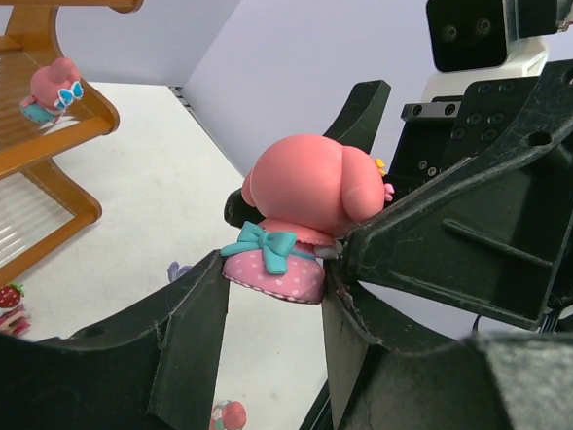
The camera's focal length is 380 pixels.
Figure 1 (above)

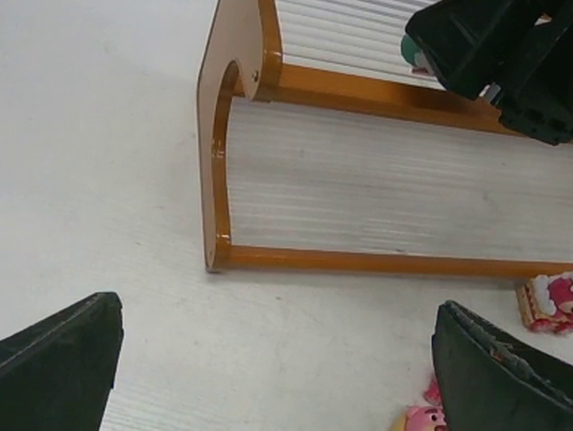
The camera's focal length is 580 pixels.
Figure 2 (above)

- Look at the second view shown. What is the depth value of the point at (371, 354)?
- 428mm
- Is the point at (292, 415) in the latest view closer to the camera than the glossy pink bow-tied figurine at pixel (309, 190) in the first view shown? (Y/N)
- N
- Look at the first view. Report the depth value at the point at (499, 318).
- 135mm
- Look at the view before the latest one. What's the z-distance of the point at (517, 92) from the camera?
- 170mm
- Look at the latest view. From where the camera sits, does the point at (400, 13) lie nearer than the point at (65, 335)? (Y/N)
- N
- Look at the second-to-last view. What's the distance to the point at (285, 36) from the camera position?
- 825mm
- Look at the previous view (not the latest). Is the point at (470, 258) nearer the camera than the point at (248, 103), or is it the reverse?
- the point at (470, 258)
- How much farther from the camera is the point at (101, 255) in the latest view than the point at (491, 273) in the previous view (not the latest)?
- 263mm
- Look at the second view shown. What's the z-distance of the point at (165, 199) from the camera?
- 445mm
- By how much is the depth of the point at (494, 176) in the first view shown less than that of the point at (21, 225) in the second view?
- 271mm
